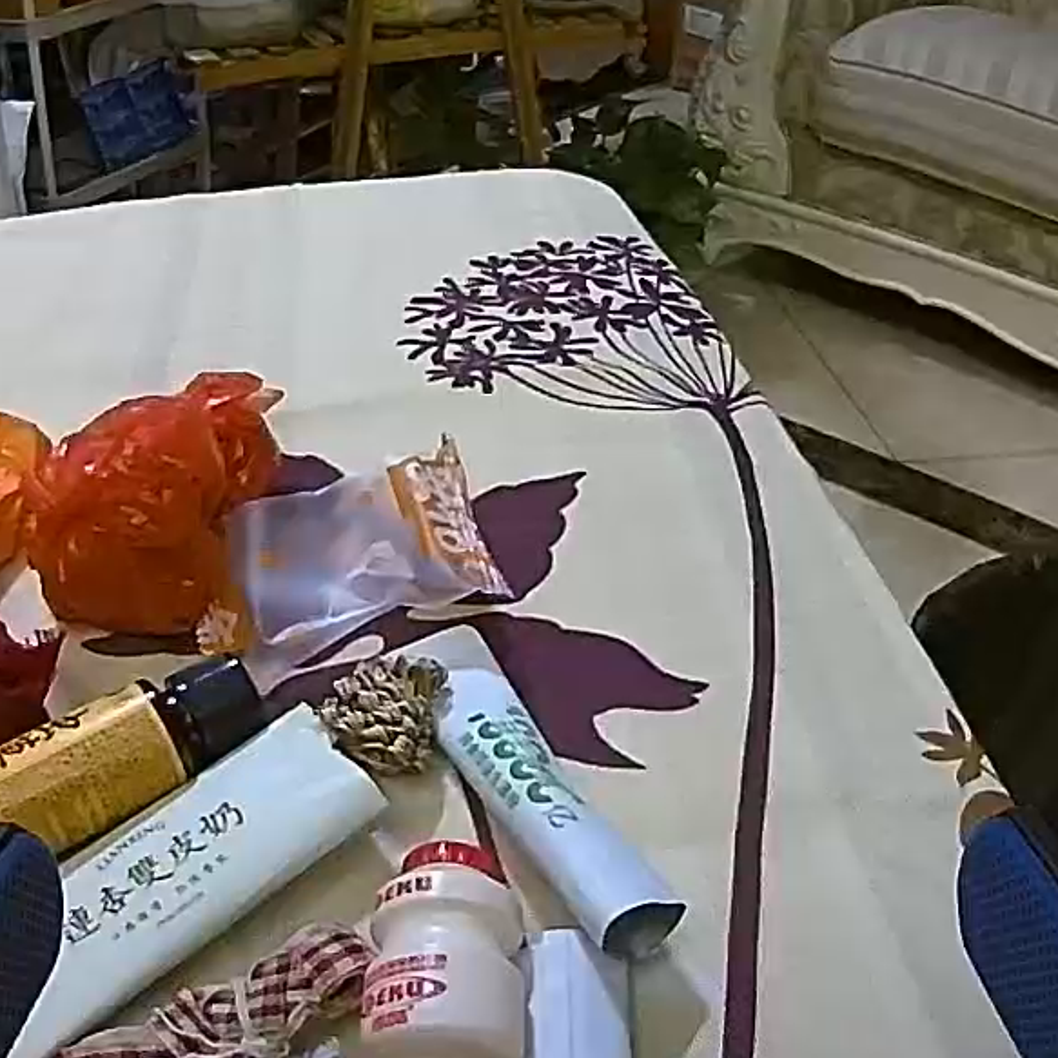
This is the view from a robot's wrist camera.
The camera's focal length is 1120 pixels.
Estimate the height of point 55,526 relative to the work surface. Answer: About 3.1cm
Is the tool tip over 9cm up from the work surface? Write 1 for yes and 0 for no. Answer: 0
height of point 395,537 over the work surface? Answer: About 1.6cm
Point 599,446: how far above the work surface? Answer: About 0.0cm
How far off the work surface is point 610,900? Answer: About 2.0cm
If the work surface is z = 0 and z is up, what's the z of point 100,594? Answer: About 1.6cm
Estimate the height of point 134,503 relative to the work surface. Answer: About 3.6cm
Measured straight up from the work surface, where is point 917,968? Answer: About 0.0cm
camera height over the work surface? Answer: About 17.9cm
